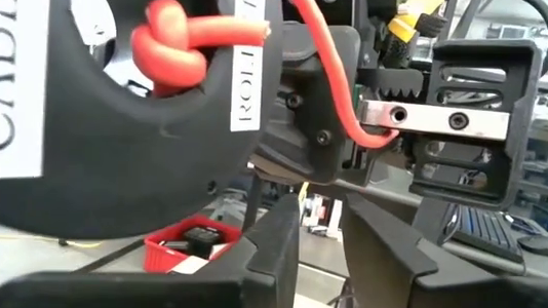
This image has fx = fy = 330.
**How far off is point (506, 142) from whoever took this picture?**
0.106 meters

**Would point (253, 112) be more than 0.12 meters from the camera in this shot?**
No

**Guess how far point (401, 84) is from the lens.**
0.129 meters

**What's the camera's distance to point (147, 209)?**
0.054 meters

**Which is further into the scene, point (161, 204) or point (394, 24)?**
Point (394, 24)

